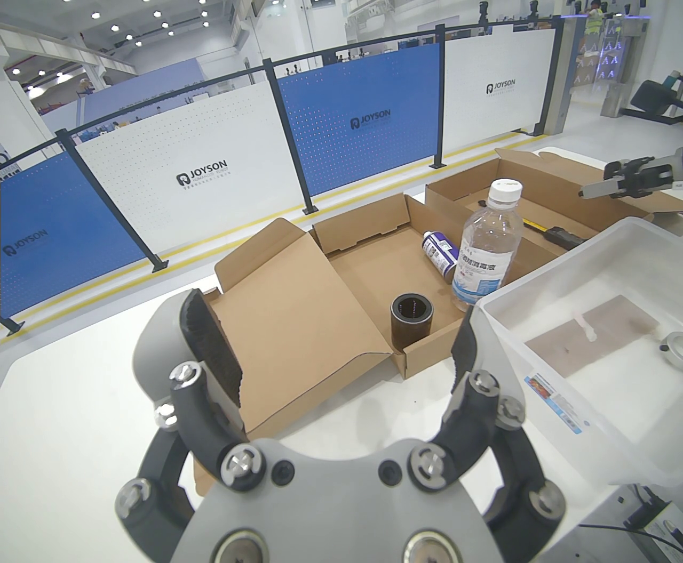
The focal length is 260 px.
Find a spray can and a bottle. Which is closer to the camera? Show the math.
Spray can: pixel (437, 247), depth ≈ 42.5 cm
Bottle: pixel (492, 235), depth ≈ 28.1 cm
Comparison: 28.1 < 42.5
Answer: bottle
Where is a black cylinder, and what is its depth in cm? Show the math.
Pixel: (411, 310)
Opposite edges: (391, 322), (431, 321)
Apparent size = √((431 - 391)² + (322 - 321)²) = 40 px
Actual size ≈ 4.6 cm
Distance from the camera = focal length · actual size / apparent size = 260 · 4.6 / 40 = 29.9 cm
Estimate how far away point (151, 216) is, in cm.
207.0
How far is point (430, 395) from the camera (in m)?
0.306
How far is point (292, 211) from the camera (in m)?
2.489
